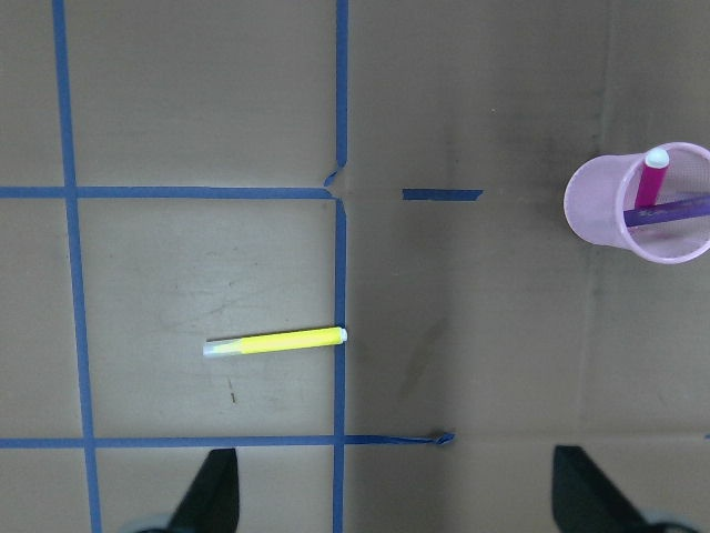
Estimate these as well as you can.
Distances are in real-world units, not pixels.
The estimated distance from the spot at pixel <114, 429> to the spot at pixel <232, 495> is 413 millimetres.
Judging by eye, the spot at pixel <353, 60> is 446 millimetres from the camera.
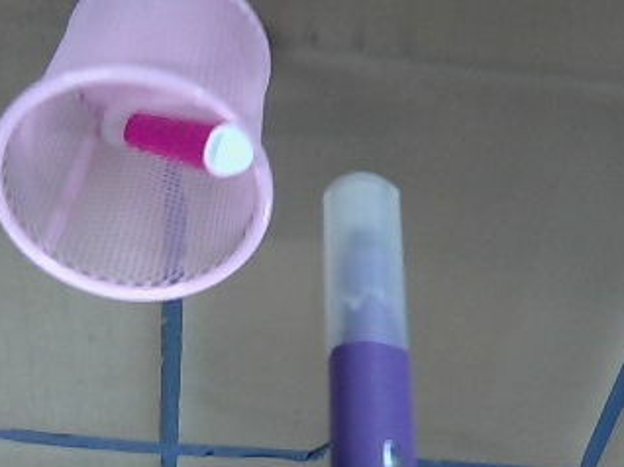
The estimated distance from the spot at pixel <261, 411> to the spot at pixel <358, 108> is 198 millimetres.
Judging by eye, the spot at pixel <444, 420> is 505 millimetres from the camera.
